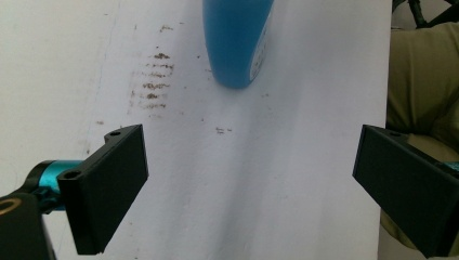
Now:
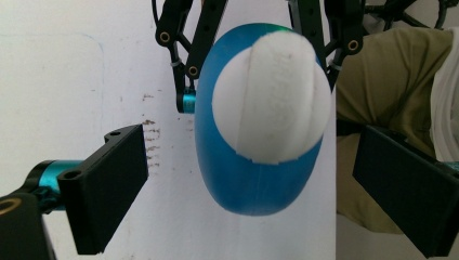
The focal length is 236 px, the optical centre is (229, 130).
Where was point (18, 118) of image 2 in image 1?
[14, 33]
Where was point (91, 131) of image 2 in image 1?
[93, 58]
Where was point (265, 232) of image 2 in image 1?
[286, 210]
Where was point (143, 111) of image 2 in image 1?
[158, 43]
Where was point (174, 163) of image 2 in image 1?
[184, 106]
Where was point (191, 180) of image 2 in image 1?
[200, 130]
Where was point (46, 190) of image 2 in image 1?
on the gripper
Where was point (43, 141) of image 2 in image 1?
[35, 62]
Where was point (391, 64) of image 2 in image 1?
[443, 55]
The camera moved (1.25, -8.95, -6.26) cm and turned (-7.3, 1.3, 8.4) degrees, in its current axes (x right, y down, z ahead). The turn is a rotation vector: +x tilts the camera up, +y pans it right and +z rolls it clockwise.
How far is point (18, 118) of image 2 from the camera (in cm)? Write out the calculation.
In image 1: (14, 33)
Lens distortion: small
Without the rotation = (14, 33) rotated by (7.3, -1.3, -8.4) degrees = (-24, 30)
Disparity in y = 30 - 118 = -88 px
Pixels from centre = 30 - 130 = -100 px
Depth = (focal length * move down - pixels from centre * move ahead) / disparity = (236 * (-8.95) - (-100) * (-6.26)) / (-88) = (-2112.2 - 626) / (-88) = -2738.2 / (-88) = 31.1 cm
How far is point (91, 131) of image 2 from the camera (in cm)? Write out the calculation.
In image 1: (93, 58)
Lens distortion: small
Without the rotation = (93, 58) rotated by (7.3, -1.3, -8.4) degrees = (68, 45)
Disparity in y = 45 - 131 = -86 px
Pixels from centre = 45 - 130 = -85 px
Depth = (focal length * move down - pixels from centre * move ahead) / disparity = (236 * (-8.95) - (-85) * (-6.26)) / (-86) = (-2112.2 - 532.1) / (-86) = -2644.3 / (-86) = 30.7 cm
